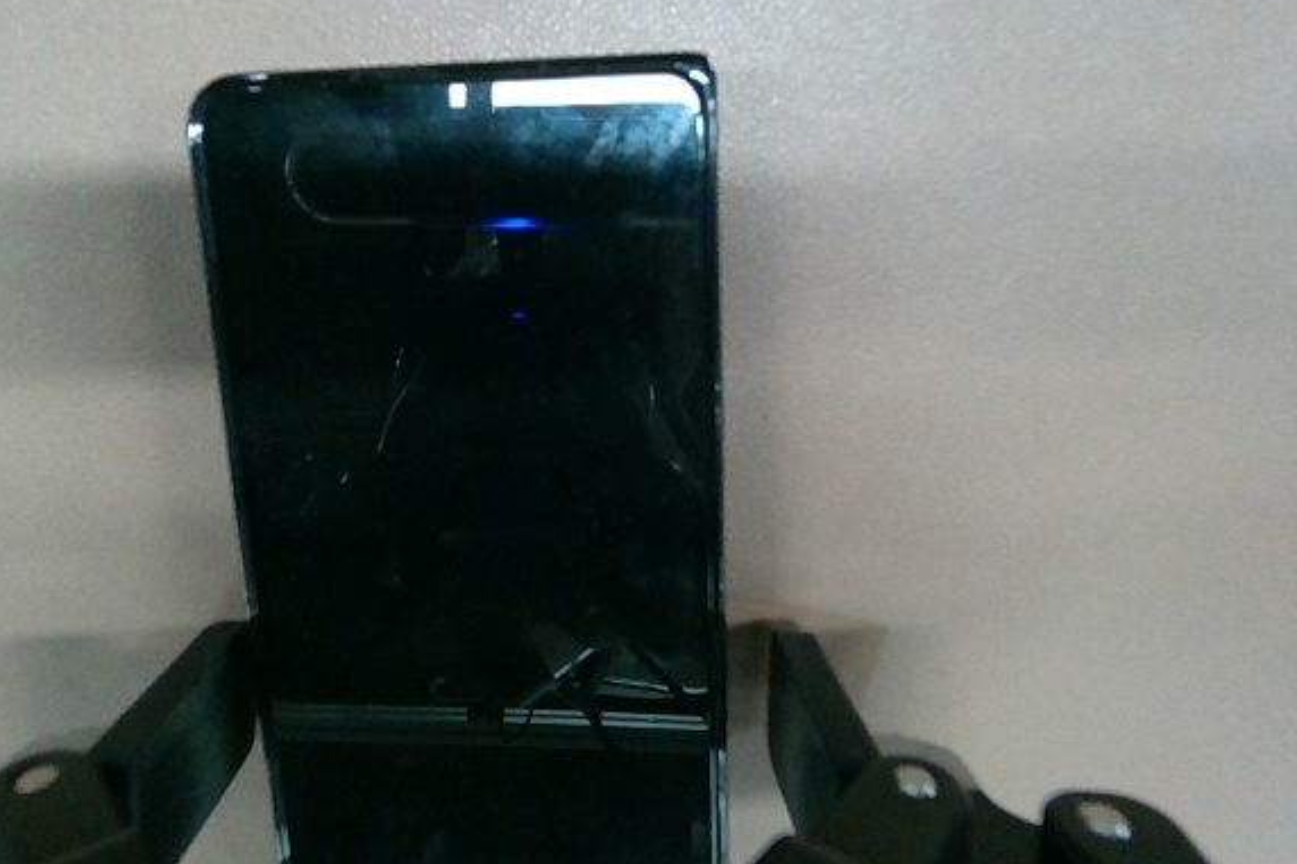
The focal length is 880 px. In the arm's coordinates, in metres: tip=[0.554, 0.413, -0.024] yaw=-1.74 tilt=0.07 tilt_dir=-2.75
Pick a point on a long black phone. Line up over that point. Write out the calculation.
Long black phone: pixel (470, 438)
Spot straight below the gripper: (519, 649)
Error right in the picture: about -0.006 m
Error up in the picture: about 0.051 m
Picture right, in the arm's axes = (cos(yaw), sin(yaw)) = (cos(-1.74), sin(-1.74)) = (-0.168, -0.986)
Picture up, in the arm's axes = (-sin(yaw), cos(yaw)) = (0.986, -0.168)
Move = error right * picture right + error up * picture up = -0.006 * (-0.168, -0.986) + 0.051 * (0.986, -0.168) = (0.051, -0.003) m
Goal = tip + move = (0.554, 0.413) + (0.051, -0.003) = (0.605, 0.410) m
Distance to move = sqrt(0.051^2 + (-0.003)^2) = 0.051 m
Lined up already (within 0.02 m)? 0.051 >= 0.02, so no
